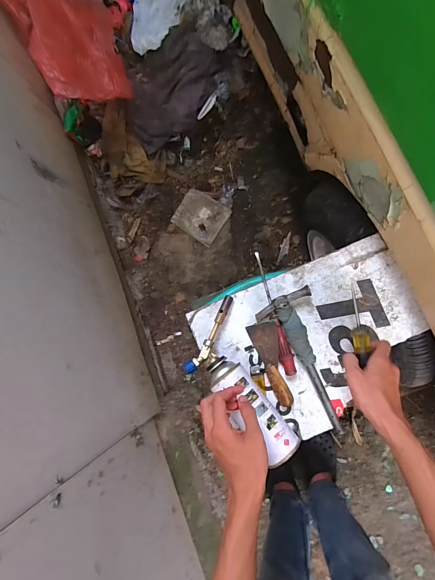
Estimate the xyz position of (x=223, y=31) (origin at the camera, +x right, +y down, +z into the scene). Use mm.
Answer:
(20, -752, 958)

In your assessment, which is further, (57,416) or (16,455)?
(57,416)

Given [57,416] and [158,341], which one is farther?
[158,341]

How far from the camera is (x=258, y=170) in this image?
1.071 m

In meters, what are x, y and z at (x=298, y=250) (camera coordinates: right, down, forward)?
(0.278, -0.134, 1.081)

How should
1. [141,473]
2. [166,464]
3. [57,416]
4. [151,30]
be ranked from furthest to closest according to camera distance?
[151,30], [166,464], [141,473], [57,416]

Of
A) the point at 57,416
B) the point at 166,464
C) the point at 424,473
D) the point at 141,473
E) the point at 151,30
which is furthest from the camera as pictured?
the point at 151,30

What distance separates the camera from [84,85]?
886 mm

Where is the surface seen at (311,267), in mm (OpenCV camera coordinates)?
(170, -39, 574)

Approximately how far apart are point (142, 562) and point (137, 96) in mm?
1158

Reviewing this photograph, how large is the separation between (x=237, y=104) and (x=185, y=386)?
930 mm

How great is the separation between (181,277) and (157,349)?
0.250m

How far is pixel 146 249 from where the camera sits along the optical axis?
1.076m

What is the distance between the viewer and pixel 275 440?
486 mm

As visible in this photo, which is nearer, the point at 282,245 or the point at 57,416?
the point at 57,416

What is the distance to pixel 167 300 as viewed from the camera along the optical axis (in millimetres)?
1076

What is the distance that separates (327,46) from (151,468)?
83.1 cm

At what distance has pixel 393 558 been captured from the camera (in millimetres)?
927

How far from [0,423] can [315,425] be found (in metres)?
0.479

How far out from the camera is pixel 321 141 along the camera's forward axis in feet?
1.865

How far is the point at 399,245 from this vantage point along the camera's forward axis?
450 mm

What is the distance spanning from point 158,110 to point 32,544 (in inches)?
41.78

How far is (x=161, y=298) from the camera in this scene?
1.082m
